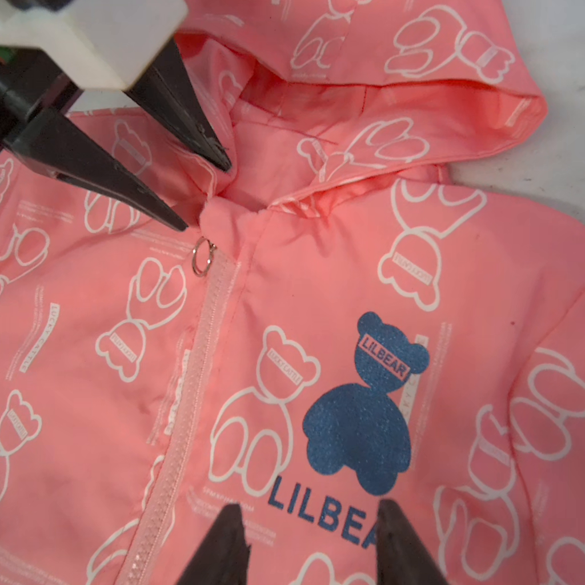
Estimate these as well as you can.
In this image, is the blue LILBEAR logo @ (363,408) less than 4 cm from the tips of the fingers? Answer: No
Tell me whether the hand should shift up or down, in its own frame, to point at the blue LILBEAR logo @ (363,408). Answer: Down
